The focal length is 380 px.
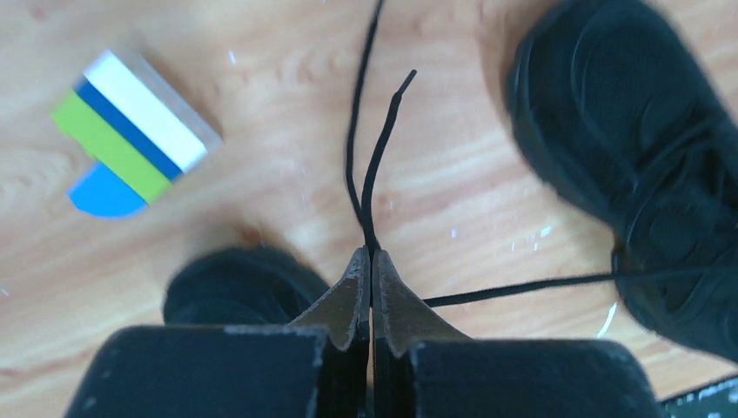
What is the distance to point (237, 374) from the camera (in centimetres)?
3.2

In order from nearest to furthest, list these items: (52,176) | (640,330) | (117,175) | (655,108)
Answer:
(655,108) < (117,175) < (52,176) < (640,330)

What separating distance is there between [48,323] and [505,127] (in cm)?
34.5

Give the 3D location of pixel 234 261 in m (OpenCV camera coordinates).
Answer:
(-0.082, 0.029, 0.219)

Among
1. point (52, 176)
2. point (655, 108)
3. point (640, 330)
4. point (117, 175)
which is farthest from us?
point (640, 330)

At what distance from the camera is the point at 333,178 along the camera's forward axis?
0.250m

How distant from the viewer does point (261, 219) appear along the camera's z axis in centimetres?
25.4

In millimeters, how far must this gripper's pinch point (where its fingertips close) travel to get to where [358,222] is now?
111

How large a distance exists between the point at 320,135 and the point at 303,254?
8.4 cm

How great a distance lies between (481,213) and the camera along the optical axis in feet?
0.881

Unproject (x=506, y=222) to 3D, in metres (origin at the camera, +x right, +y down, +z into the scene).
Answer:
(0.095, 0.007, 0.273)

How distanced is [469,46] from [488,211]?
110 millimetres

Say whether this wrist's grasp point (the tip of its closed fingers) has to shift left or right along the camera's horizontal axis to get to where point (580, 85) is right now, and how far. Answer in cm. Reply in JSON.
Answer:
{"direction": "right", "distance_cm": 10.3}

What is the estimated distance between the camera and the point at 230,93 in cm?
22.7

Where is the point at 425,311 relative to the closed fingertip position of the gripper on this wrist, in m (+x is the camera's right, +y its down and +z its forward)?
(0.013, 0.006, -0.062)

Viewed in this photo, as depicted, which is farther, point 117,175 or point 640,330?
point 640,330

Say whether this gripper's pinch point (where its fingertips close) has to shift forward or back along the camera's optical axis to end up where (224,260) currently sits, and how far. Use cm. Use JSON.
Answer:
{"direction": "forward", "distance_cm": 6.8}

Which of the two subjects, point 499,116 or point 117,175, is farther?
point 499,116

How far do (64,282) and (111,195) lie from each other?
3.87 inches

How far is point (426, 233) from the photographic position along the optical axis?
269mm

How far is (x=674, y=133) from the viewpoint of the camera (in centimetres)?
18.5

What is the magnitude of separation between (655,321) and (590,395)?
31.5 centimetres

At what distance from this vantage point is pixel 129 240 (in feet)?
0.818

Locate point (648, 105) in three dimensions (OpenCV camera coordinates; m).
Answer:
(0.134, -0.053, 0.183)

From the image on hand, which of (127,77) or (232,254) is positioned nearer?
(127,77)

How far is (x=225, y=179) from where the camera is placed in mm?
243

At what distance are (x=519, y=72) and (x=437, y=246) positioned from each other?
0.415ft
